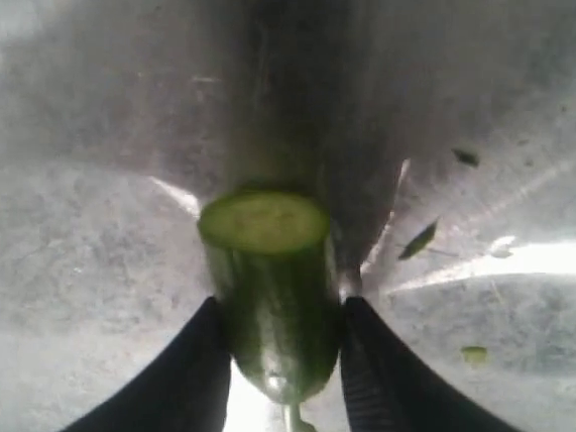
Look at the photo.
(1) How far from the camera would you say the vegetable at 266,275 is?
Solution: 9.4 centimeters
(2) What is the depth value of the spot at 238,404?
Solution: 15.2 centimeters
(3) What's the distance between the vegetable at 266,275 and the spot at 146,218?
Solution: 3.5 centimeters
